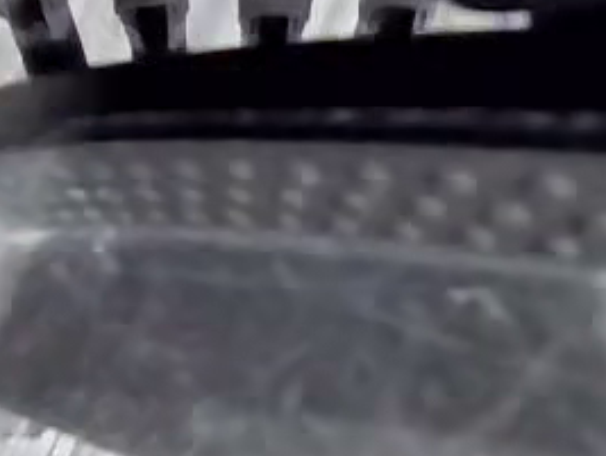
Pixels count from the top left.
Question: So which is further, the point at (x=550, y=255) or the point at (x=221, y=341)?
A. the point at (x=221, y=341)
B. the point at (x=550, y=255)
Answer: A.

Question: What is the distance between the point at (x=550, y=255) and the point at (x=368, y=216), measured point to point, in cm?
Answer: 1.9 centimeters

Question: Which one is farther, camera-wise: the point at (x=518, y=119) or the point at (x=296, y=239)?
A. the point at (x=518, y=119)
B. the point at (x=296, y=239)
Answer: B.

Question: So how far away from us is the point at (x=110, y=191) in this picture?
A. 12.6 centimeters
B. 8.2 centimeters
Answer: B.

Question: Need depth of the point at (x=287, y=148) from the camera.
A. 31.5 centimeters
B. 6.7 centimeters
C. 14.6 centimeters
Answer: B.

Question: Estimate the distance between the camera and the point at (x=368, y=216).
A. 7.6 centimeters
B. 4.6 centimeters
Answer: A.

